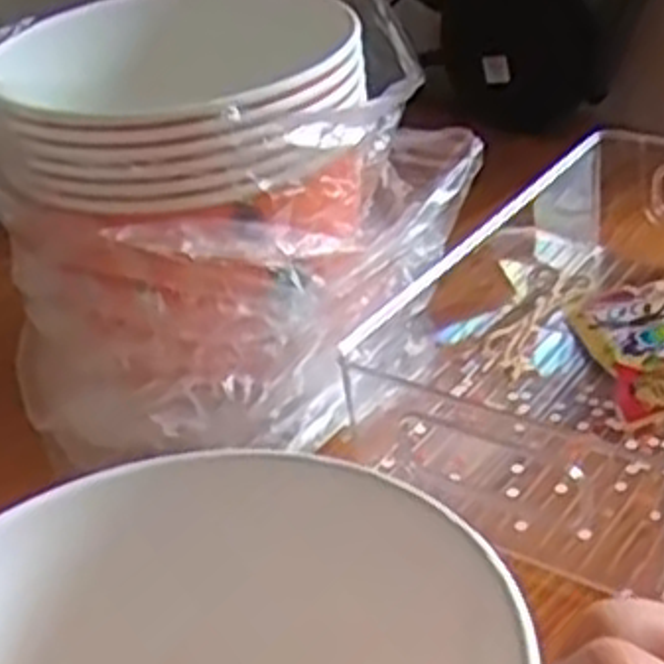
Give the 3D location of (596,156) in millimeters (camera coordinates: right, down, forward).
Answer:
(145, -96, 628)

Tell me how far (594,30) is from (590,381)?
0.972ft

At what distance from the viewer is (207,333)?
19.79 inches

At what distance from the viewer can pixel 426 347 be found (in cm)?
57.0

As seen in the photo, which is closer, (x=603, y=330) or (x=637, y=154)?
(x=603, y=330)

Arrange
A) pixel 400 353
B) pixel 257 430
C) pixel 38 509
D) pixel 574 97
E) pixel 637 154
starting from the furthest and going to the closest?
1. pixel 574 97
2. pixel 637 154
3. pixel 400 353
4. pixel 257 430
5. pixel 38 509

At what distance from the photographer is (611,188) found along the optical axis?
0.64 metres

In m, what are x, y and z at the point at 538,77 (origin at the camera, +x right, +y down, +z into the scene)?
(0.141, -0.173, 0.783)

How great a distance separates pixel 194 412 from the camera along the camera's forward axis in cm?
49.9

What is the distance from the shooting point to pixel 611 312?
577mm

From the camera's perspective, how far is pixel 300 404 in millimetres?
508

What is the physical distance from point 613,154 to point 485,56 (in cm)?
19.4

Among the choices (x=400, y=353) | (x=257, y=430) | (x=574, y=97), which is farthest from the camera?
(x=574, y=97)

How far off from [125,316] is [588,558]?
218 millimetres

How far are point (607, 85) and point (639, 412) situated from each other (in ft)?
1.03

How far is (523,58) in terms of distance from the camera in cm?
78.1

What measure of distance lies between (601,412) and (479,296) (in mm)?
110

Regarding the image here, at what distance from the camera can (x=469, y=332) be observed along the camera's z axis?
580 millimetres

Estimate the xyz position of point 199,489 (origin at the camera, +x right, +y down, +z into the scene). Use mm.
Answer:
(-37, 44, 328)

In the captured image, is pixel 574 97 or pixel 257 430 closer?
pixel 257 430

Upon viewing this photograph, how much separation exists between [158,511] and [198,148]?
16.1cm

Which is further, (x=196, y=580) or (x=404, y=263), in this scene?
(x=404, y=263)

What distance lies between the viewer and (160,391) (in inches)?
19.98
